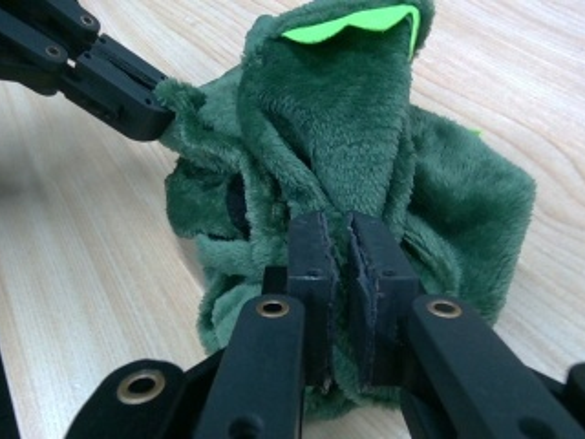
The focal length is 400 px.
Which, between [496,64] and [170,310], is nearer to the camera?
[170,310]

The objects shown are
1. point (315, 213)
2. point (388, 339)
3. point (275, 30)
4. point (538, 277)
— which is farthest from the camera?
point (538, 277)

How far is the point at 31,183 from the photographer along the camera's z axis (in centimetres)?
25.0

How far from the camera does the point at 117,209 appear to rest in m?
0.221

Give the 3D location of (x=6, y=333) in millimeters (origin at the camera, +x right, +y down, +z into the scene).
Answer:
(-137, 55, 191)

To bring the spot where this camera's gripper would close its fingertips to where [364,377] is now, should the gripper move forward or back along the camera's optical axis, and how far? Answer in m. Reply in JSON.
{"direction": "back", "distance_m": 0.034}

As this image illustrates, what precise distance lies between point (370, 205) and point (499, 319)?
8.3 centimetres

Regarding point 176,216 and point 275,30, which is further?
point 176,216

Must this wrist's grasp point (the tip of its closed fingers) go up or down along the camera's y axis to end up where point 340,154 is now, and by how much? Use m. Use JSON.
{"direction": "up", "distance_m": 0.024}

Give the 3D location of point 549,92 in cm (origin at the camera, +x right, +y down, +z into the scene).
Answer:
(13.5, -6.7, 20.5)

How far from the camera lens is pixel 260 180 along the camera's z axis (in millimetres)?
121

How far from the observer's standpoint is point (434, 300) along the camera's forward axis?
0.070 metres

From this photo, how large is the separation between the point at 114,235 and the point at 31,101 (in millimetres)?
172

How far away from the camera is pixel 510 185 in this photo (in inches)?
4.25

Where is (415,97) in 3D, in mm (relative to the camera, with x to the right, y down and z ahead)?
(70, -69, 223)

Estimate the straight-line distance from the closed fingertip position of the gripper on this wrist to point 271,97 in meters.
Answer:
0.048

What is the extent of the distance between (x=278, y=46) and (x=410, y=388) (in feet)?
0.352

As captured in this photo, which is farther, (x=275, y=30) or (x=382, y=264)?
(x=275, y=30)

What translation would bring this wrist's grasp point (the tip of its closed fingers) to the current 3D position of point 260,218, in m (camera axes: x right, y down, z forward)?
(-0.020, -0.007, 0.005)

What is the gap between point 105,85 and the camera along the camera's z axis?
0.516 ft

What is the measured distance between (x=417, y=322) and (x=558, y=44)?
0.238m

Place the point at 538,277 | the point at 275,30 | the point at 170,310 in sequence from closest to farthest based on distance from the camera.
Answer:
the point at 275,30 → the point at 538,277 → the point at 170,310

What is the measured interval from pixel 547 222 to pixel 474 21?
155 millimetres

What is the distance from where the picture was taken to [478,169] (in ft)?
0.373

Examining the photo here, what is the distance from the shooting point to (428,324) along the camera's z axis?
6.3 cm

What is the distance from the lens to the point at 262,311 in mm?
68

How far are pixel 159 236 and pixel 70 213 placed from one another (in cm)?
6.4
